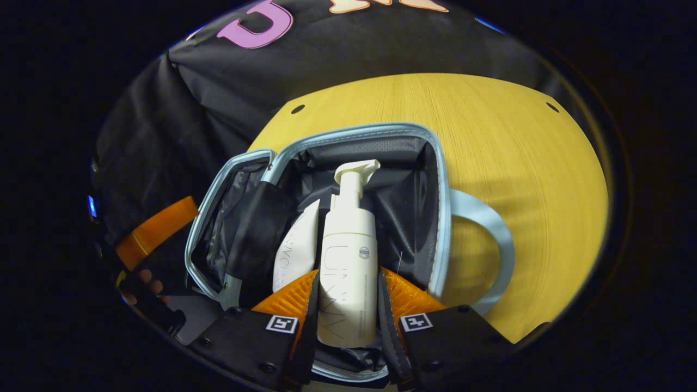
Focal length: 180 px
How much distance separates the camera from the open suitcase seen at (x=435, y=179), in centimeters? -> 13.7 centimeters, roughly.
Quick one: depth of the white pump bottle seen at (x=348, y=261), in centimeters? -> 11.6 centimeters or so.
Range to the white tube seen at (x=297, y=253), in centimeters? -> Maybe 18.4 centimeters.
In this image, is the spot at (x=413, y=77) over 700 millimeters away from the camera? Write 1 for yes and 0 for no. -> 0
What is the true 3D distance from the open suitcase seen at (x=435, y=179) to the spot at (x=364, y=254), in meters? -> Roughly 0.093 meters in a straight line.
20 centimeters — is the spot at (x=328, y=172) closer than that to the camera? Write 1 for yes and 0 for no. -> 0
